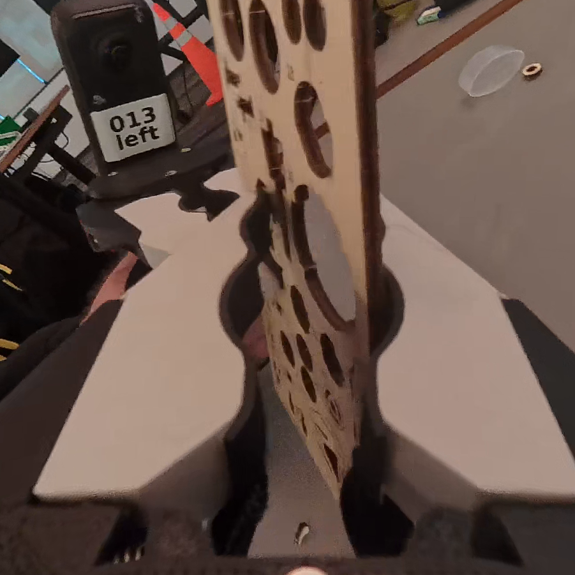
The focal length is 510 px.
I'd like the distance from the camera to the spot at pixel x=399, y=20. Close to 53.2 cm.
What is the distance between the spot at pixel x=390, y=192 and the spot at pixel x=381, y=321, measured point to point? About 28.2 cm.
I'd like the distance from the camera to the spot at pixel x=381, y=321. It's roughly 10.6 cm from the lens.
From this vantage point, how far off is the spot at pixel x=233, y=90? The depth is 14.3 cm.
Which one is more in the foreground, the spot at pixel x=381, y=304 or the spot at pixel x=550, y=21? The spot at pixel x=381, y=304 is closer to the camera.
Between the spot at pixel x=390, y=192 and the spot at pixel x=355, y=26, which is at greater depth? It would be the spot at pixel x=390, y=192.
